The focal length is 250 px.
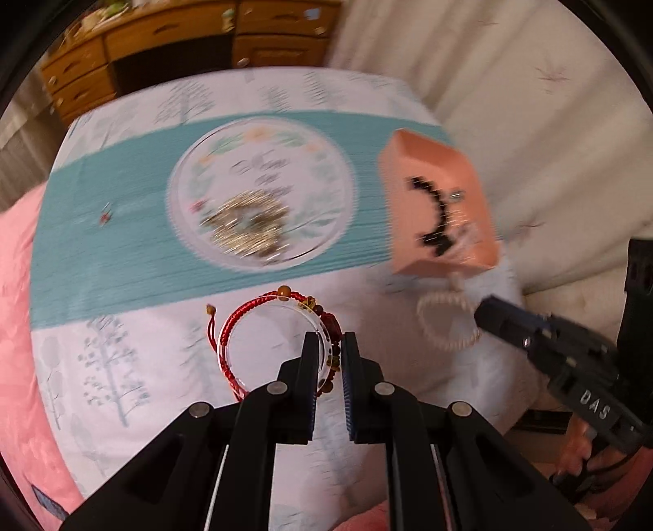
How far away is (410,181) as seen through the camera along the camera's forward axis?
30.0cm

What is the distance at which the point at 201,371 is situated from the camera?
18.6 cm

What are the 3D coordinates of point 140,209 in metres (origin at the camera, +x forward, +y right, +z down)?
(0.207, -0.196, -0.072)

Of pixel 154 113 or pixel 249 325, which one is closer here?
pixel 249 325

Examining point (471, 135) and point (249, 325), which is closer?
point (249, 325)

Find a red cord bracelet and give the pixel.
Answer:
(261, 326)

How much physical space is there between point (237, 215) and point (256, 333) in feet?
0.375

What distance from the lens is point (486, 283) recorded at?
29.3cm

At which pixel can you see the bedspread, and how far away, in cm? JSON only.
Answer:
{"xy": [143, 387], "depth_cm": 16.6}

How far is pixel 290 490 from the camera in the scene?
17.1cm

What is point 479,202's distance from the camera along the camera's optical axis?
0.277 m

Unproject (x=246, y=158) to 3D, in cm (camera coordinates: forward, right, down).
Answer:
(25.3, -8.9, -13.4)

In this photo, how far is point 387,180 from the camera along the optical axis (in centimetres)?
28.0

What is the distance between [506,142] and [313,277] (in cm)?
36.1

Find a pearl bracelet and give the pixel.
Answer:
[447,322]

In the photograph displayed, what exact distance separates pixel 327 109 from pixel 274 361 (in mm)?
338

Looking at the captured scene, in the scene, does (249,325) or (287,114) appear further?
(287,114)

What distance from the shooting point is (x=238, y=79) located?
0.955ft

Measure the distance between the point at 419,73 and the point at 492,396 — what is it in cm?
63.4

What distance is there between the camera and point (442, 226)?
0.941 ft
